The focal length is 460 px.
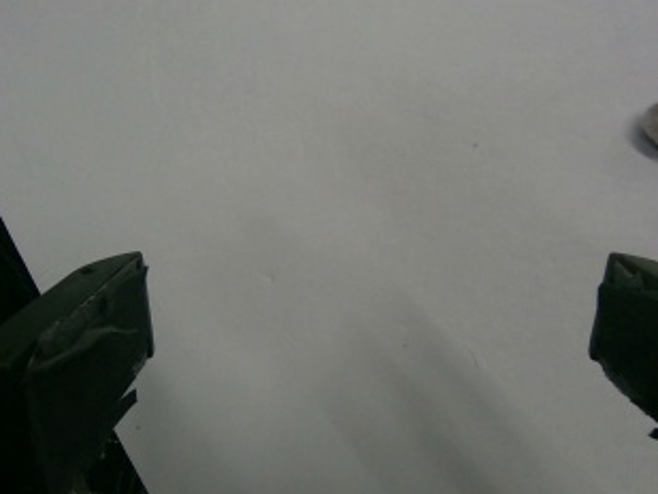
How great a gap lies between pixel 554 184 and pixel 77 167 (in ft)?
0.583

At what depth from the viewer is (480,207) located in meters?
0.161

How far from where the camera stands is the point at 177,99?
189 mm

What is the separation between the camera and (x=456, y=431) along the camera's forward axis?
0.433 ft

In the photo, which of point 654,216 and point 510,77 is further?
point 510,77

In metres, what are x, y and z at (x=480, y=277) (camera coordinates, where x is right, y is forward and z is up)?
(0.049, 0.150, -0.010)

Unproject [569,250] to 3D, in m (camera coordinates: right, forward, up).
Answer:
(0.079, 0.153, -0.001)

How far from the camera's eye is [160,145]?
18.0 cm

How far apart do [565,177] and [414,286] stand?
68 mm

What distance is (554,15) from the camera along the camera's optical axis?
19.6cm

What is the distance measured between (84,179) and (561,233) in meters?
0.174

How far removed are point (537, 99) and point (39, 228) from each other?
0.635 ft

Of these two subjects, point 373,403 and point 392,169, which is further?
point 392,169

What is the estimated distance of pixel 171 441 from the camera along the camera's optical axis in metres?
0.136

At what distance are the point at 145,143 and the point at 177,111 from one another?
0.019 m

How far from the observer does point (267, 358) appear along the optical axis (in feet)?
0.472

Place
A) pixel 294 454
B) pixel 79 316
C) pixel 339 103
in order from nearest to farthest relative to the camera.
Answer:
pixel 79 316
pixel 294 454
pixel 339 103

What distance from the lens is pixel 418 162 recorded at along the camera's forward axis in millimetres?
170

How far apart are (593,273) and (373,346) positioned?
75 mm

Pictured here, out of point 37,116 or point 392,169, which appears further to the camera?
point 37,116

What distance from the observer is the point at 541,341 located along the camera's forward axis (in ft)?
0.463

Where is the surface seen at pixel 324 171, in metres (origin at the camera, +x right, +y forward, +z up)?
(-0.002, 0.171, 0.028)

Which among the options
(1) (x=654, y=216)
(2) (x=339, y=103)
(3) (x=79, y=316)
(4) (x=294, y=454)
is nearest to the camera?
(3) (x=79, y=316)
